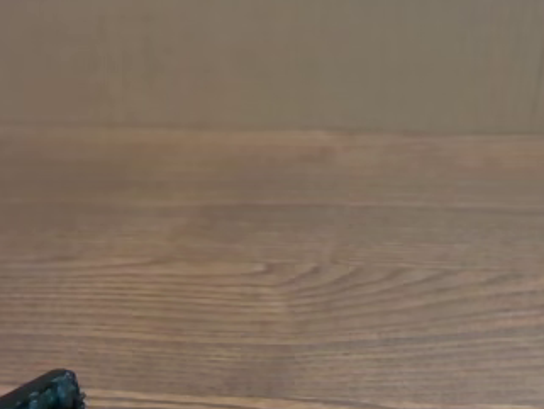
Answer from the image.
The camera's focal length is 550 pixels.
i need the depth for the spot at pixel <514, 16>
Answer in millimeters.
It's roughly 528 mm from the lens.

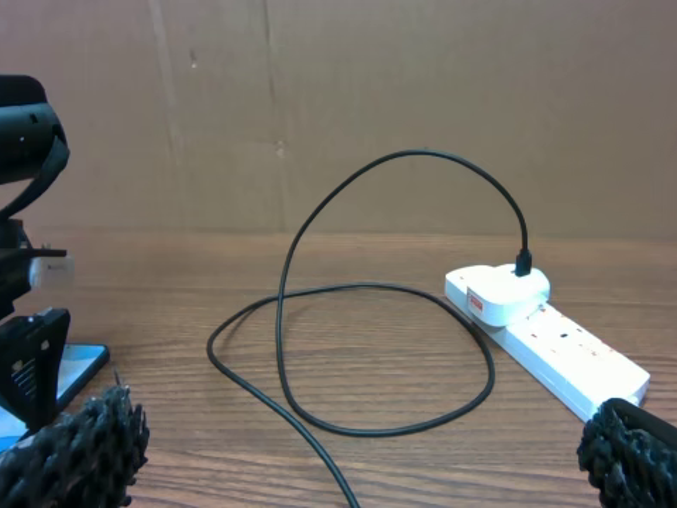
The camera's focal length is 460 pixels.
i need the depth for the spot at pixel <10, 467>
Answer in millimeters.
It's roughly 68 mm from the lens.

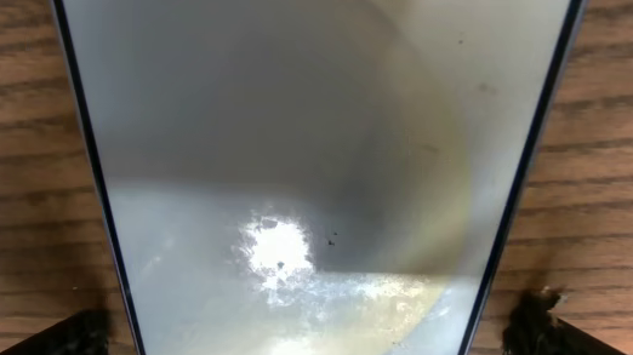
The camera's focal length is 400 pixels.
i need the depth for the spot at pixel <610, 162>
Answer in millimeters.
It's roughly 78 mm from the lens.

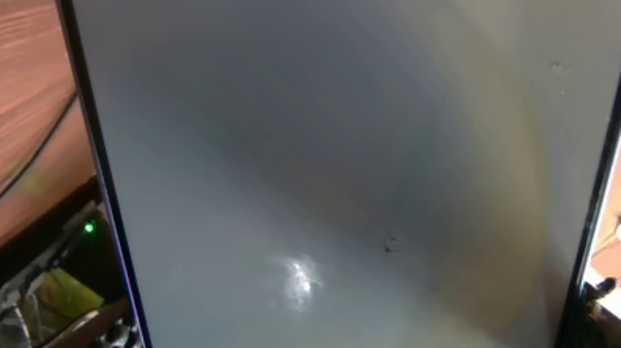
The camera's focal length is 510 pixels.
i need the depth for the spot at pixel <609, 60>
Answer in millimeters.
It's roughly 65 mm from the lens.

